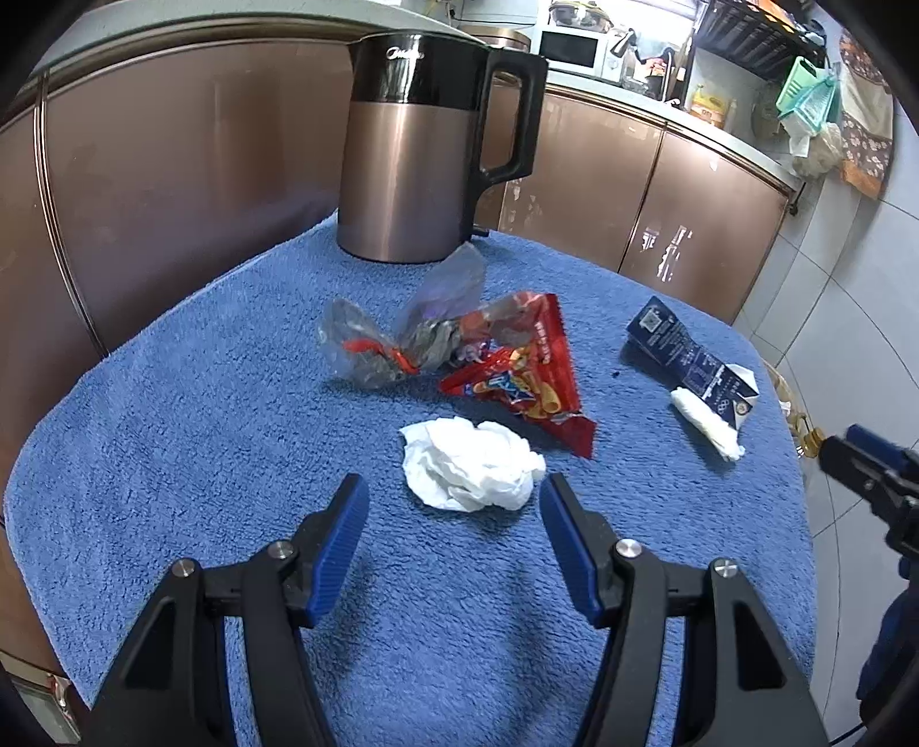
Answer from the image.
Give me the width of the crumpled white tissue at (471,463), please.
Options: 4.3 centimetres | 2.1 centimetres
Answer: 4.3 centimetres
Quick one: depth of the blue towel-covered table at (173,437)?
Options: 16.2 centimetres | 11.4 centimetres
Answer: 16.2 centimetres
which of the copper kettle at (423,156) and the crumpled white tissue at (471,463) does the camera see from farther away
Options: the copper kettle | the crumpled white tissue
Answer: the copper kettle
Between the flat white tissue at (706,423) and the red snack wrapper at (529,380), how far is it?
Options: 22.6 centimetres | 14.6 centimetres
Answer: 14.6 centimetres
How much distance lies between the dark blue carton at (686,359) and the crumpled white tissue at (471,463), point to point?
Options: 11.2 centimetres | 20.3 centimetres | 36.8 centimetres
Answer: 20.3 centimetres
